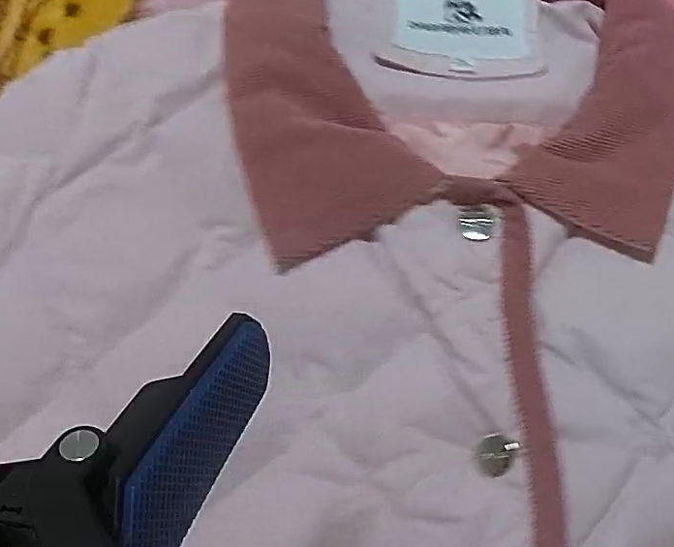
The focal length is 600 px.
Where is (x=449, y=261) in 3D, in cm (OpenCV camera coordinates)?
(4.4, -0.4, 22.9)

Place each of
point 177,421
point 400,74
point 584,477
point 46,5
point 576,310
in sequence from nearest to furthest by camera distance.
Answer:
point 177,421 → point 584,477 → point 576,310 → point 400,74 → point 46,5

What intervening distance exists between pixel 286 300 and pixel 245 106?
88mm

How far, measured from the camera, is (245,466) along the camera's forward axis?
0.209 metres

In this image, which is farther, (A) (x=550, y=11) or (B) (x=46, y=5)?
(B) (x=46, y=5)

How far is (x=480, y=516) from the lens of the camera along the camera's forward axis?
0.192 meters

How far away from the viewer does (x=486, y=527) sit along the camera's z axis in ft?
0.623

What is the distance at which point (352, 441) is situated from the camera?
208 mm

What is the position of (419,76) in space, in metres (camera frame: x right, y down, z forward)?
(0.038, -0.094, 0.275)

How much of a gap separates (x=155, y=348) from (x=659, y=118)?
0.239m

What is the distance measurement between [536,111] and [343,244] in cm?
11.2

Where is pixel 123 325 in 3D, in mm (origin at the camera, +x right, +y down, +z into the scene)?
(-88, 24, 232)

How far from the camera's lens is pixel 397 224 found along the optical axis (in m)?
0.237

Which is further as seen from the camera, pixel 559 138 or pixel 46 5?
pixel 46 5

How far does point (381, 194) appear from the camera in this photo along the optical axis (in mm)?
239

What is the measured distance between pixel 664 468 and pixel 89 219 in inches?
9.87

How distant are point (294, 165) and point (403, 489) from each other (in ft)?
0.438

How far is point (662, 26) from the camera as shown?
252mm

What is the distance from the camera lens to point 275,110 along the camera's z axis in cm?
25.2

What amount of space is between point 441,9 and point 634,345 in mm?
199

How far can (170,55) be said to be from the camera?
277 mm

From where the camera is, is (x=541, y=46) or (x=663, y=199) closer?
(x=663, y=199)

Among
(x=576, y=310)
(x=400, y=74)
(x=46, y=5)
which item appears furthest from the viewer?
(x=46, y=5)
